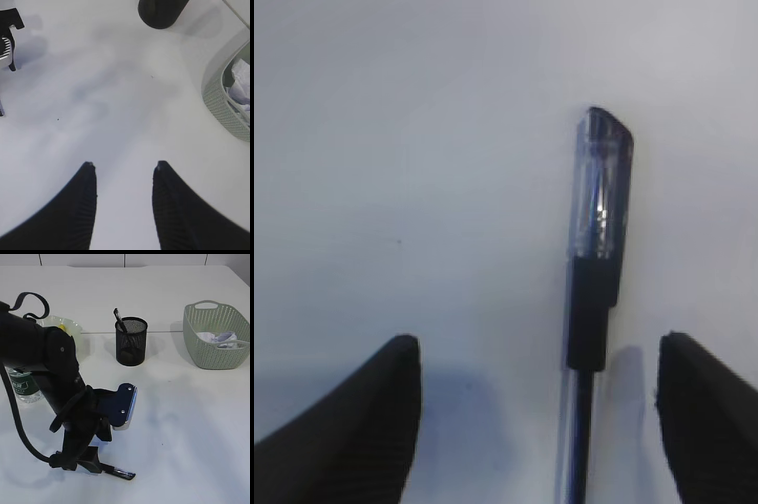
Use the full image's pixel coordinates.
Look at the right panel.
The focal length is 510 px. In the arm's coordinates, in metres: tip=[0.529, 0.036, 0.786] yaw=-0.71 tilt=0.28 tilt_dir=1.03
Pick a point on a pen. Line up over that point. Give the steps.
Pen: at (591, 315)
Spot straight below the gripper: (542, 345)
Gap right in the picture ≈ 0.013 m
Gap up in the picture ≈ 0.010 m
Picture right, in the arm's axes = (cos(yaw), sin(yaw)) = (cos(-0.71), sin(-0.71)) = (0.758, -0.652)
Picture up, in the arm's axes = (-sin(yaw), cos(yaw)) = (0.652, 0.758)
Move = gap right * picture right + gap up * picture up = 0.013 * (0.758, -0.652) + 0.010 * (0.652, 0.758) = (0.016, -0.001) m
Target = tip + move = (0.529, 0.036) + (0.016, -0.001) = (0.545, 0.035) m
Length of the move = sqrt(0.016^2 + (-0.001)^2) = 0.016 m
Lined up already (within 0.02 m)? 0.016 < 0.02, so yes
